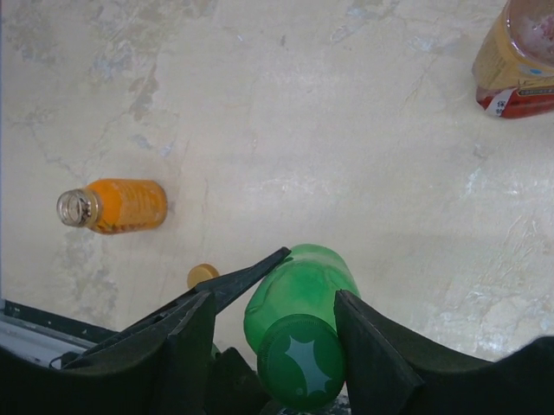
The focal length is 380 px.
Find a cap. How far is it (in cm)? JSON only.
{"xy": [299, 350], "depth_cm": 11.3}
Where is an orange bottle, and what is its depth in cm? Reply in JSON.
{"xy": [116, 207], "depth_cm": 39.4}
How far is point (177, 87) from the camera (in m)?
0.454
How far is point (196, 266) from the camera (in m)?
0.446
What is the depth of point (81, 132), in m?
0.520
